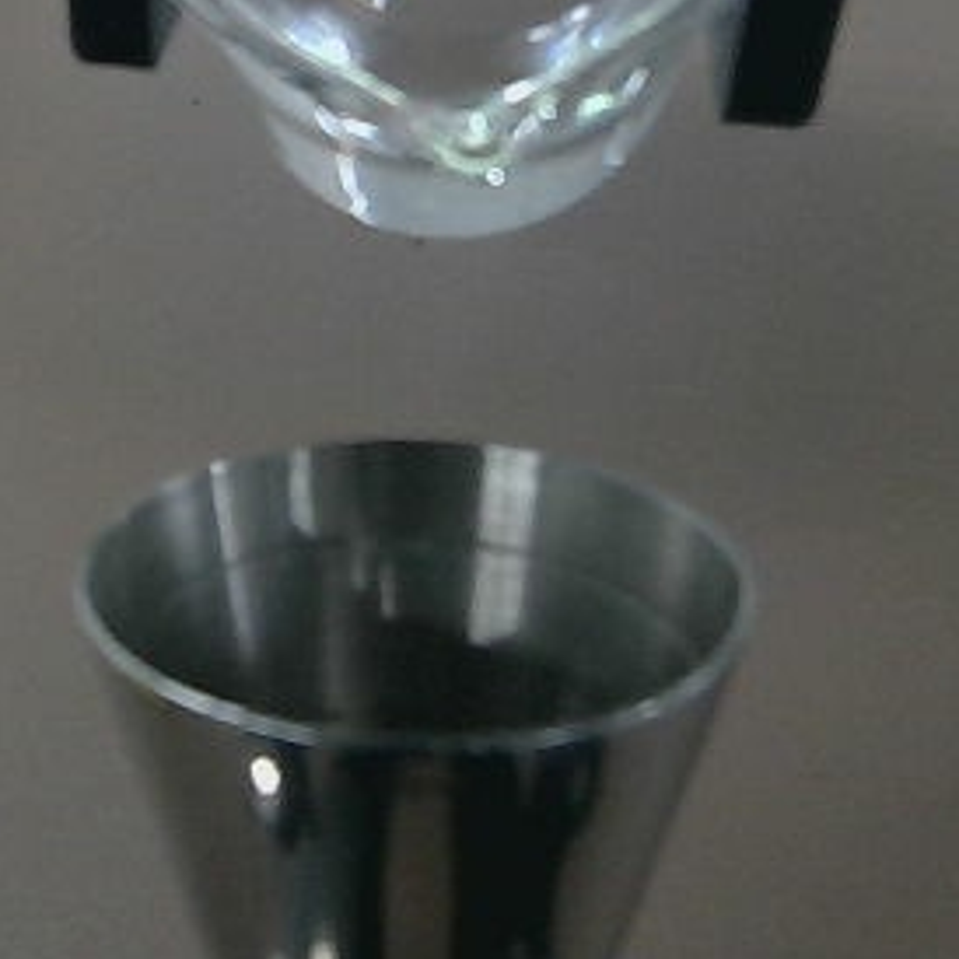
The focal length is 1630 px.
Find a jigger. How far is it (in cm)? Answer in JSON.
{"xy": [418, 673], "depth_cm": 14.7}
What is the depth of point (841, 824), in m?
0.339
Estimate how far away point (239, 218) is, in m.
0.547
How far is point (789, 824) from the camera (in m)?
0.339
